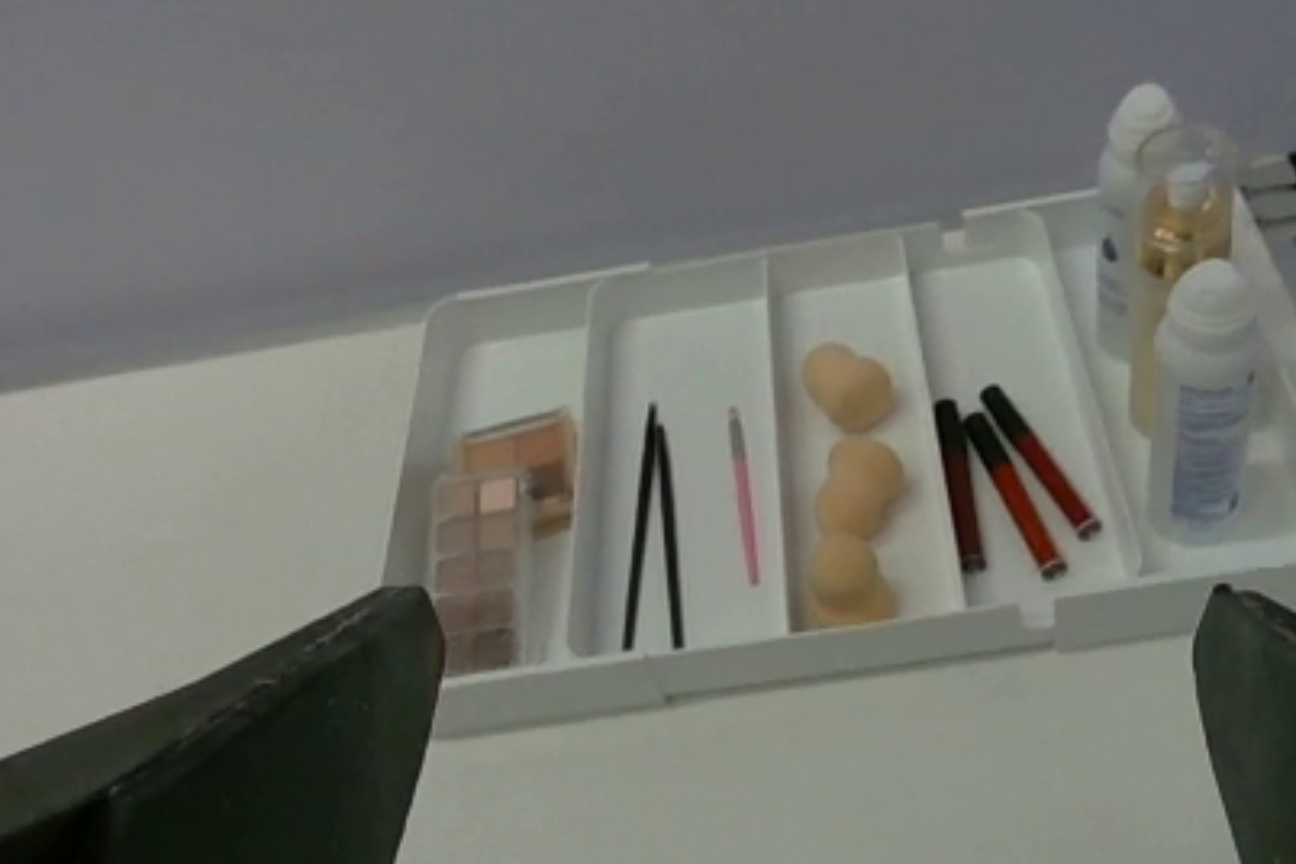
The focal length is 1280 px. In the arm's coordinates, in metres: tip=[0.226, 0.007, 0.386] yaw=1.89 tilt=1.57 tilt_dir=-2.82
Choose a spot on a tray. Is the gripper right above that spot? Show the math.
Tray: at (756, 652)
Going straight down, the gripper lands: below the picture
Gap right in the picture ≈ -0.083 m
Gap up in the picture ≈ 0.217 m
Picture right, in the arm's axes = (cos(yaw), sin(yaw)) = (cos(1.89), sin(1.89)) = (-0.314, 0.949)
Picture up, in the arm's axes = (-sin(yaw), cos(yaw)) = (-0.949, -0.314)
Move = gap right · picture right + gap up · picture up = -0.083 · (-0.314, 0.949) + 0.217 · (-0.949, -0.314) = (-0.180, -0.147) m
New position = tip + move = (0.226, 0.007) + (-0.180, -0.147) = (0.046, -0.140) m
Length of the move = √((-0.180)² + (-0.147)²) = 0.232 m
Lined up (within 0.02 m)? 0.232 ≥ 0.02, so no
